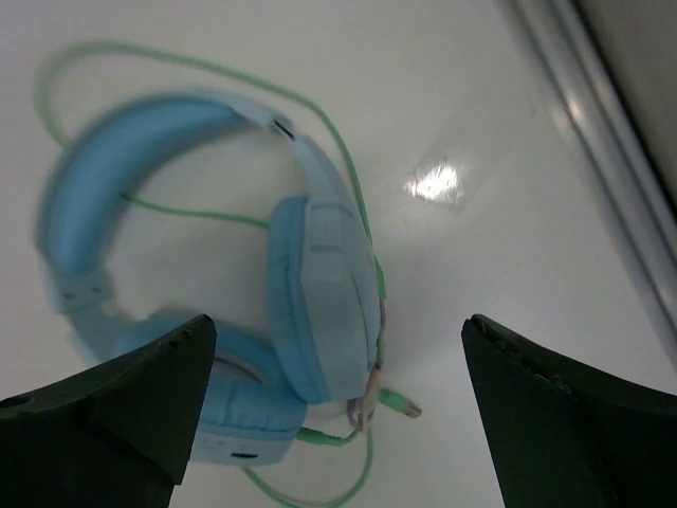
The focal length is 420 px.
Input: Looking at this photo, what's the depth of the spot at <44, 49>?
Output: 265 mm
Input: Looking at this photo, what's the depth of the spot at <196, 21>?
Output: 261 mm
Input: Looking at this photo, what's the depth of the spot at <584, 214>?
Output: 275 mm
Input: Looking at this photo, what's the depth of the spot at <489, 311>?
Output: 285 mm
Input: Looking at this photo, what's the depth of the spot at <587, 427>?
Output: 74 mm
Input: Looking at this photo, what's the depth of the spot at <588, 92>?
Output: 267 mm
